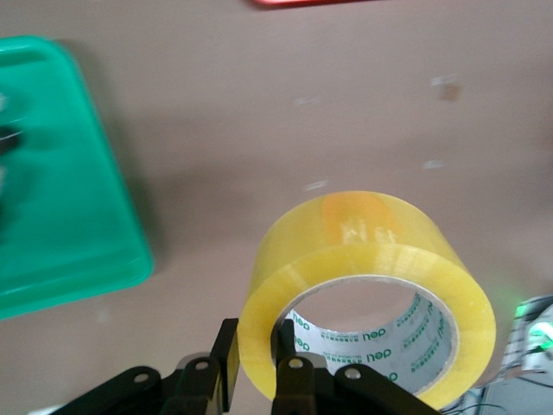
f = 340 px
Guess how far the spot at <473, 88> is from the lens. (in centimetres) Depth: 51.1cm.
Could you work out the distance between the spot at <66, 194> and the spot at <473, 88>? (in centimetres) It comes to 61.0cm.
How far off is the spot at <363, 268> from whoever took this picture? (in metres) I'd estimate 0.120m.
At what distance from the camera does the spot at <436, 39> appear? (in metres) I'd estimate 0.469m.
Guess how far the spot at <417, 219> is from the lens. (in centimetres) 14.3cm, roughly.
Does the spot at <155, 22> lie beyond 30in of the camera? No.
